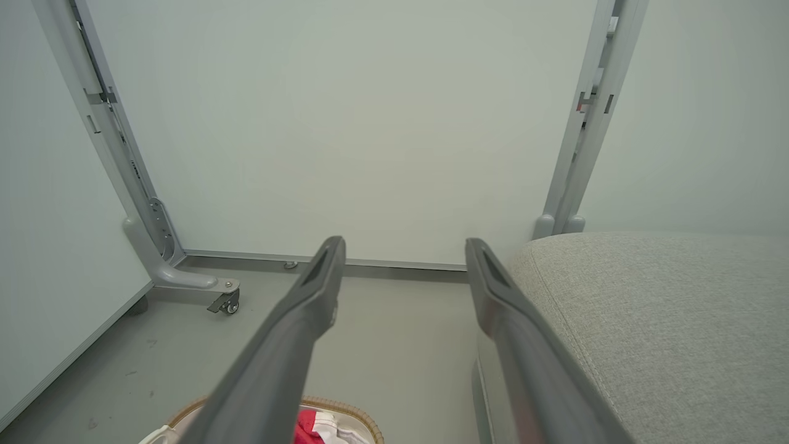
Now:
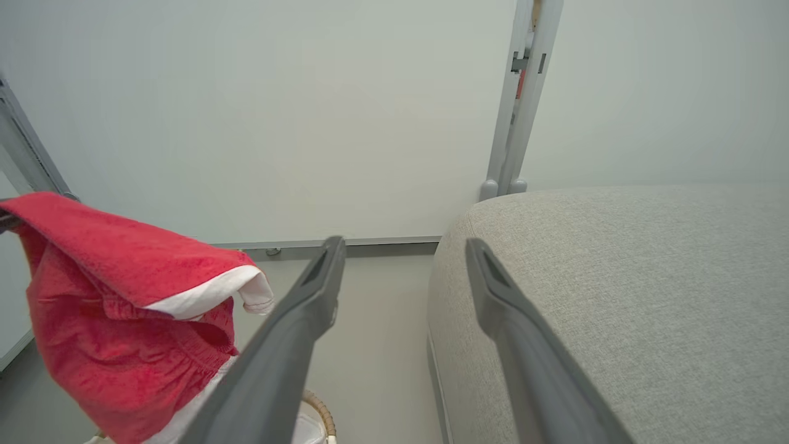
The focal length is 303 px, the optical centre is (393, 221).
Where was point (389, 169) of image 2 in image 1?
[445, 198]
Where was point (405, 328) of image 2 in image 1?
[451, 358]
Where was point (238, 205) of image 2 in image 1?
[301, 220]
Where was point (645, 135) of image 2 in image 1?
[716, 180]
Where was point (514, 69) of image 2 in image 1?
[579, 108]
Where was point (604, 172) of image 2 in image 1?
[670, 215]
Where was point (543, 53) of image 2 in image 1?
[611, 94]
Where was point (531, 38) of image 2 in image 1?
[600, 74]
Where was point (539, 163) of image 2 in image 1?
[600, 202]
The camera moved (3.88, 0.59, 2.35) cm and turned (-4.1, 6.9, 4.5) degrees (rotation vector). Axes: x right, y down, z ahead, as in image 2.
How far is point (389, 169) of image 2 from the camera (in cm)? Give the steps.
Same point in image 1: (445, 198)
Lens distortion: small
Corrected for the turn = (445, 198) rotated by (4.1, -6.9, -4.5) degrees = (406, 174)
Shift in x = 406 - 389 = 17 px
Pixels from centre = 406 - 393 = 13 px
Depth = (focal length · move right - pixels from centre · move ahead) / shift = (303 · 3.88 - 13 · 2.35) / 17 = (1175.64 - 30.55) / 17 = 1145.09 / 17 = 67.4 cm
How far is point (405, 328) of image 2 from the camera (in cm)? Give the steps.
Same point in image 1: (451, 358)
Lens distortion: small
Corrected for the turn = (451, 358) rotated by (4.1, -6.9, -4.5) degrees = (422, 327)
Shift in x = 422 - 405 = 17 px
Pixels from centre = 422 - 393 = 29 px
Depth = (focal length · move right - pixels from centre · move ahead) / shift = (303 · 3.88 - 29 · 2.35) / 17 = (1175.64 - 68.15) / 17 = 1107.49 / 17 = 65.1 cm
